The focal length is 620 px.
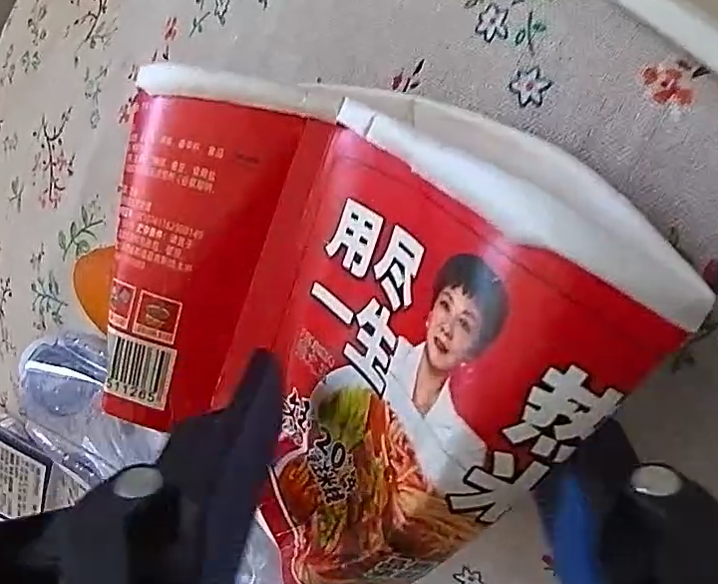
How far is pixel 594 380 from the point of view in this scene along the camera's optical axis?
7.6 centimetres

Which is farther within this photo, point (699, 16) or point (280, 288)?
point (280, 288)

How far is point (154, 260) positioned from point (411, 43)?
0.08m

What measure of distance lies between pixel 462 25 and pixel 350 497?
0.11 metres

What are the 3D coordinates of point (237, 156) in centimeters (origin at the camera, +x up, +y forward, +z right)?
(3.0, 13.3, -2.7)

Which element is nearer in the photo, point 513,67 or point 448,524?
point 448,524

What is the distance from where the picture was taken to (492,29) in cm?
12.8

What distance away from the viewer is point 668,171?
0.353 ft

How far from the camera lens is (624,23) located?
110 mm

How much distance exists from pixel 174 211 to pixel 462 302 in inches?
3.04

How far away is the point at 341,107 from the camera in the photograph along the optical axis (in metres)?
0.12

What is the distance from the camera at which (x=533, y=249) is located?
7.9cm

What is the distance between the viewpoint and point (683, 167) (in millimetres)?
105

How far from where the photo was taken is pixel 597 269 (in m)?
0.07

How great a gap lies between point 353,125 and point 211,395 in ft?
0.23

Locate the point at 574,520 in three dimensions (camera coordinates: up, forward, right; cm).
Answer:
(-3.4, 8.0, 3.0)

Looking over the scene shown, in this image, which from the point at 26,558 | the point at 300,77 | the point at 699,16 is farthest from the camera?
the point at 300,77
